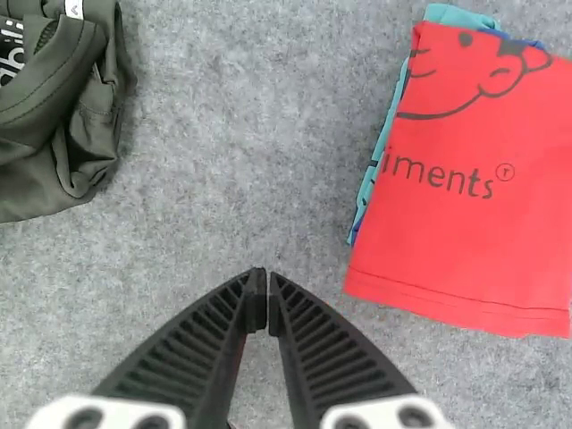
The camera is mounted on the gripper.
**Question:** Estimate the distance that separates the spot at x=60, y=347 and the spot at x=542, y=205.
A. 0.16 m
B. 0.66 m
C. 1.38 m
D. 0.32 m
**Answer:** D

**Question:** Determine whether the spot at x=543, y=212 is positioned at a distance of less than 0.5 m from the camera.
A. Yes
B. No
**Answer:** A

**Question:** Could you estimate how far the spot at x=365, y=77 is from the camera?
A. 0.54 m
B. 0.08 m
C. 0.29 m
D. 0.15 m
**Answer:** C

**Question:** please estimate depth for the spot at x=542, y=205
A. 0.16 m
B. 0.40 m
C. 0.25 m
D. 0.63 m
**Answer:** C

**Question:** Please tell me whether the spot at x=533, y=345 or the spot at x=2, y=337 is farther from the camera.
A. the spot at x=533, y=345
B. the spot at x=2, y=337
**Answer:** A

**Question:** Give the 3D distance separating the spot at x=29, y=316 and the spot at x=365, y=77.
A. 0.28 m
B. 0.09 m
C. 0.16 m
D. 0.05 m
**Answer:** A

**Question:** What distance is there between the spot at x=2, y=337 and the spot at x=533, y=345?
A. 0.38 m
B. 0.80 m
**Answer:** A

